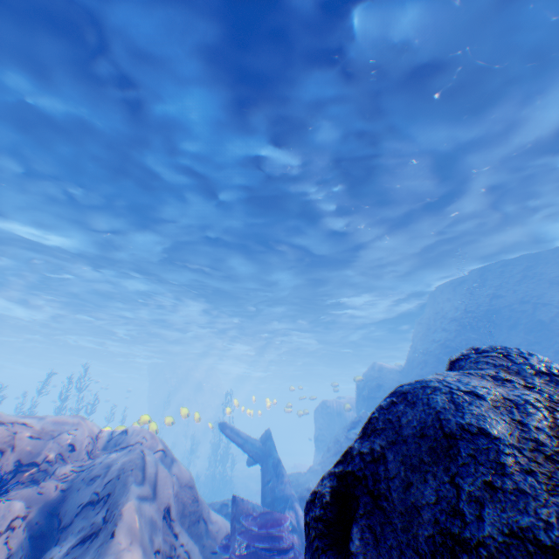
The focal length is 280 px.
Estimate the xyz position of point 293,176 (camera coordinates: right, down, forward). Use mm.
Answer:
(549, -3913, 10656)

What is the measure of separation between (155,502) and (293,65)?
10503 mm

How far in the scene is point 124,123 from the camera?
898 cm

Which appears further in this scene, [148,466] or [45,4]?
[45,4]

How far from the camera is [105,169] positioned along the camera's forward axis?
1065 centimetres

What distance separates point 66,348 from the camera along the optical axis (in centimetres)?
3697

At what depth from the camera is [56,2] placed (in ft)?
21.1

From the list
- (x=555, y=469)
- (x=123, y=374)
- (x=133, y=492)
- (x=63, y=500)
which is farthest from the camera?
(x=123, y=374)

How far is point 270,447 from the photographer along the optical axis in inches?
497

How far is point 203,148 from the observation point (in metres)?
9.68

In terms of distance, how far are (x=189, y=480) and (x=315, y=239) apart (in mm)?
10823

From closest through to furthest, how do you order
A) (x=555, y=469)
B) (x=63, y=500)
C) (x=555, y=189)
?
(x=555, y=469), (x=63, y=500), (x=555, y=189)

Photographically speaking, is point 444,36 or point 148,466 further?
point 444,36

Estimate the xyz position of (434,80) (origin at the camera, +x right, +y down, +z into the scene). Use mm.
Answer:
(4219, -5407, 7605)

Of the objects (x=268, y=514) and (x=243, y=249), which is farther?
(x=243, y=249)

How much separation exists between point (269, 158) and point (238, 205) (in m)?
2.81

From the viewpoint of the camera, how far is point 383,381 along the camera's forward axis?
58.3ft

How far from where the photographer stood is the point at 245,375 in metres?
51.6

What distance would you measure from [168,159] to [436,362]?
16991 millimetres

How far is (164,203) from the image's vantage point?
1220 centimetres

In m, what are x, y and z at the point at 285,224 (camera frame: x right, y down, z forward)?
(0.27, -2.58, 13.19)

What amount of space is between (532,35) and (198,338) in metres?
31.0

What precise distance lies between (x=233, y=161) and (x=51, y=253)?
1331 cm
